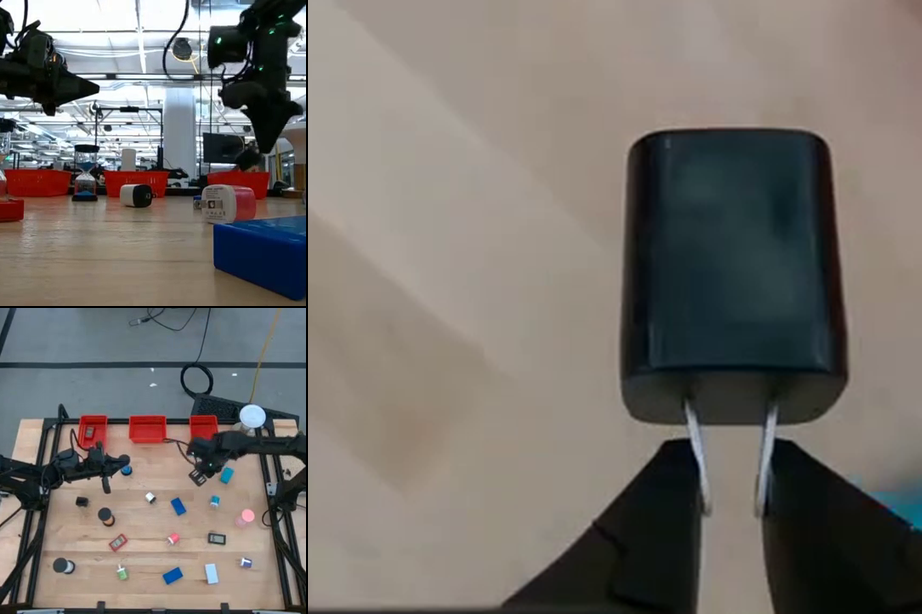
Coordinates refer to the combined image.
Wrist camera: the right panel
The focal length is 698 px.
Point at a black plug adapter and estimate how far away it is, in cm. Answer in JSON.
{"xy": [732, 273], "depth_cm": 9.0}
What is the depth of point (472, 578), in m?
0.199
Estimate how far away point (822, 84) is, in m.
0.169
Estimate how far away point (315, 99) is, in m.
0.174
